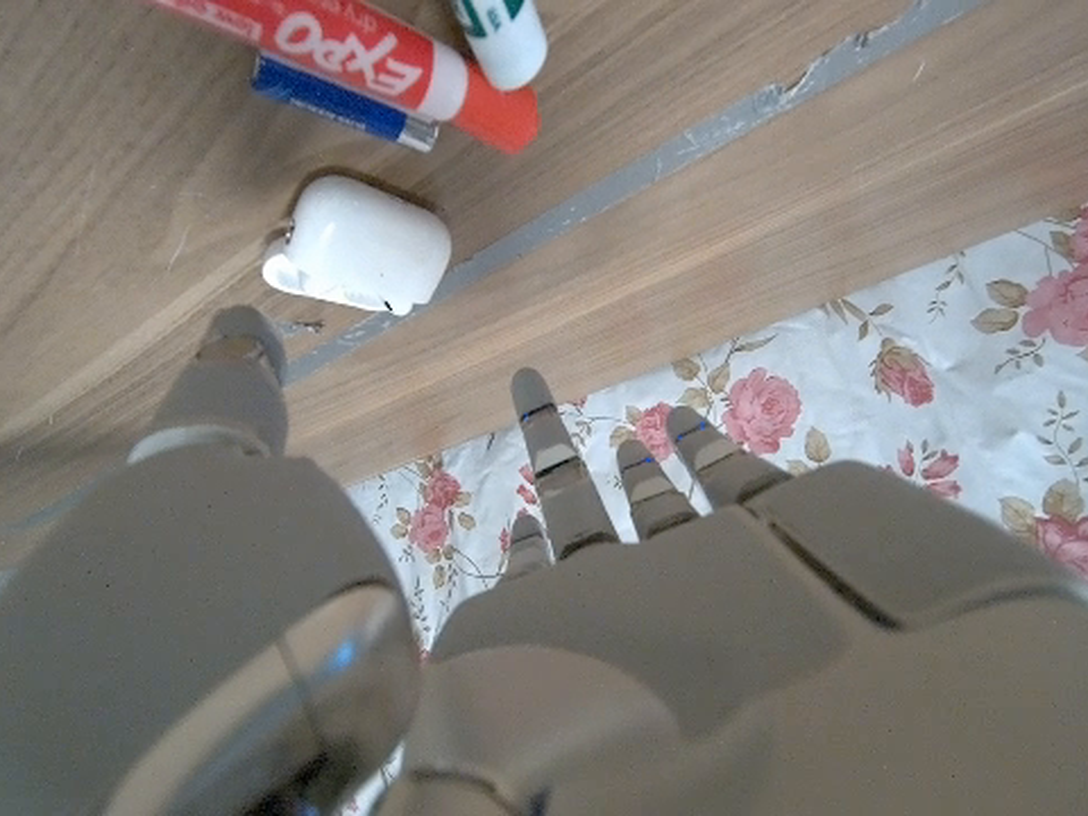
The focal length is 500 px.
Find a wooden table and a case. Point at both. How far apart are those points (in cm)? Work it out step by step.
Wooden table: at (12, 250), depth: about 16.8 cm
Case: at (354, 241), depth: about 17.3 cm
Difference across the image: about 11.3 cm
Depth difference = 17.3 - 16.8 = 0.5 cm
Straight-line distance = sqrt(difference across the image^2 + depth difference^2) = sqrt(11.3^2 + 0.5^2) = 11.3 cm
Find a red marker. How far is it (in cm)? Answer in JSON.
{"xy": [352, 55], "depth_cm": 11.7}
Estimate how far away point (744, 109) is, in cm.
18.6
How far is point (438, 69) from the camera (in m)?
0.129
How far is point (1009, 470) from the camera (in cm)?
34.4
